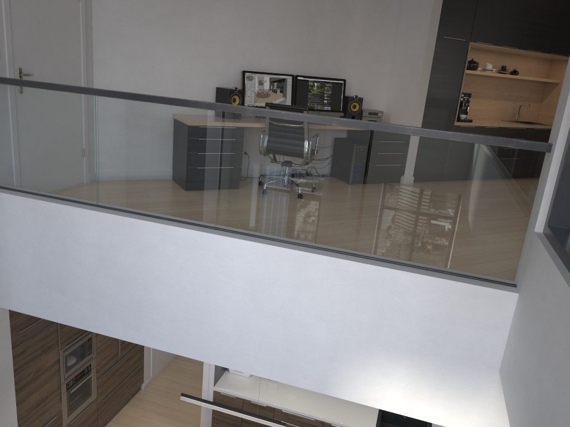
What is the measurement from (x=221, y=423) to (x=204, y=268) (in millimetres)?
3467

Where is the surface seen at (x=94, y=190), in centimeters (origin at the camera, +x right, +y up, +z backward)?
(-148, 17, -382)

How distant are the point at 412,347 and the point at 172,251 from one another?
1.81 meters

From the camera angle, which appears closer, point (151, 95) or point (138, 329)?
point (151, 95)

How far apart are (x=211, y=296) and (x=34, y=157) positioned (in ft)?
5.91

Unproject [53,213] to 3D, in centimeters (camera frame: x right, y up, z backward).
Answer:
(-181, 0, -386)

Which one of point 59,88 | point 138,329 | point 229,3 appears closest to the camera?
point 59,88

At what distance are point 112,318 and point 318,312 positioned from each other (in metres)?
1.72

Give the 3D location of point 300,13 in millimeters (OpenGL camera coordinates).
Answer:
(183, 2395, -5892)

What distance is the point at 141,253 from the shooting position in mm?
3714

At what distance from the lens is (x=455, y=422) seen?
3.31 meters

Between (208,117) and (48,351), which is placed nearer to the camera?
(208,117)

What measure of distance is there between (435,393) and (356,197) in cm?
142

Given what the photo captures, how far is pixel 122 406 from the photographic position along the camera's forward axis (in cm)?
680

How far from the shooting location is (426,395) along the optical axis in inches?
131

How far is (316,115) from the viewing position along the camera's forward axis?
10.3 ft

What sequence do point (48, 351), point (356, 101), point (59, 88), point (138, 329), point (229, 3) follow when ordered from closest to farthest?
point (59, 88)
point (138, 329)
point (48, 351)
point (229, 3)
point (356, 101)

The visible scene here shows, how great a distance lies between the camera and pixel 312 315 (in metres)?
3.42

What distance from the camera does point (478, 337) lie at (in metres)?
3.12

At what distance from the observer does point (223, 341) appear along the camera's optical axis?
12.1ft

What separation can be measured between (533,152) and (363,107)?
13.3 ft

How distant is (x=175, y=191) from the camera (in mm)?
3613

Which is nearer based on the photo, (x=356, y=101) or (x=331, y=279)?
(x=331, y=279)
